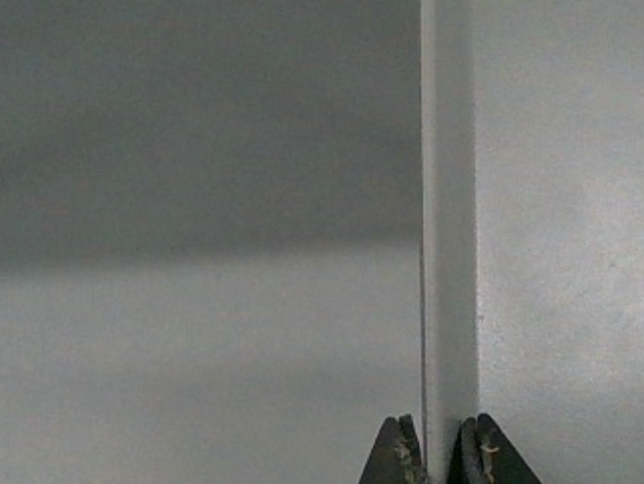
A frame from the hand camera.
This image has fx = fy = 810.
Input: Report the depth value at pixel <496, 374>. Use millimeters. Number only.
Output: 107
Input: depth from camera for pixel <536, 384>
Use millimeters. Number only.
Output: 106
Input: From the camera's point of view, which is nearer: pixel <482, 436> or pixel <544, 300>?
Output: pixel <482, 436>
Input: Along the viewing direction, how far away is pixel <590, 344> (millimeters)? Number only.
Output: 107
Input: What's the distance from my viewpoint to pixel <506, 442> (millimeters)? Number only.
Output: 88
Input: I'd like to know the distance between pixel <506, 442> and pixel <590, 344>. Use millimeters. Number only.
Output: 26
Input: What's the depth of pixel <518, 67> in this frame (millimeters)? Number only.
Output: 121
